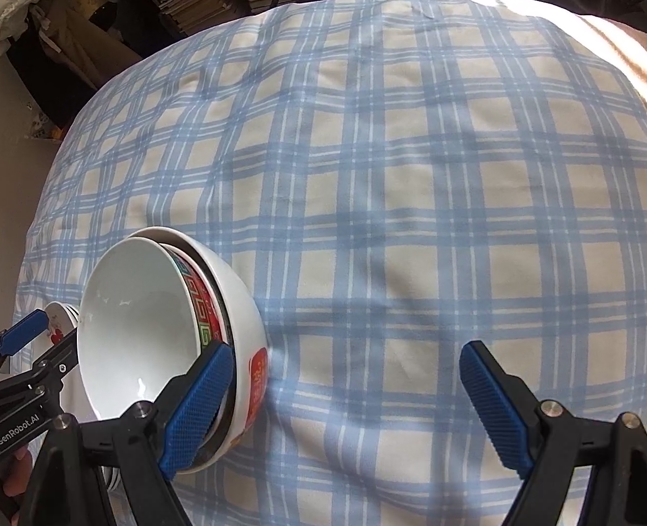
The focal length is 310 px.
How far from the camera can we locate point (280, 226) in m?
0.191

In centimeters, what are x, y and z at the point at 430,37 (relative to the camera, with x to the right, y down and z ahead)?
(8.5, -18.7, 20.0)

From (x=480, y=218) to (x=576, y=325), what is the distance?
8.1cm

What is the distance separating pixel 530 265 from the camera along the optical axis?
0.460 ft

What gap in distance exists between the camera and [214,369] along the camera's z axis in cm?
9.8

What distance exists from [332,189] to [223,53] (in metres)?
0.226

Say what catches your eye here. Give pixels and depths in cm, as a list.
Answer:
- red label [258,374]: 14.3 cm

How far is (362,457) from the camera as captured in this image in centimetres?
14.4

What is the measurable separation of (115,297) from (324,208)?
14.4 cm

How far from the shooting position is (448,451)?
13.3cm

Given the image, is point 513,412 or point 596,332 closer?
point 513,412

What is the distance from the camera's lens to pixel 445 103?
0.584ft

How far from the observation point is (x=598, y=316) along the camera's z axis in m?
0.119

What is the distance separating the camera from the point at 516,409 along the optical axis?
65mm

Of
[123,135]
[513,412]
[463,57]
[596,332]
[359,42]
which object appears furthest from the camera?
[123,135]

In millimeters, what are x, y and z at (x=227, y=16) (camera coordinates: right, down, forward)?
(-320, -772, 732)

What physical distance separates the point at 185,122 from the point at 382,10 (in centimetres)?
21.3

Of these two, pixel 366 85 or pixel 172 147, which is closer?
pixel 366 85
